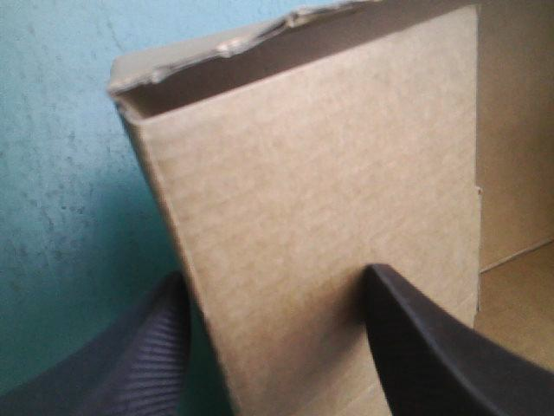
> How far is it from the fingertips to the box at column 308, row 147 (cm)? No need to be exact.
Around 5 cm to the box at column 308, row 147.
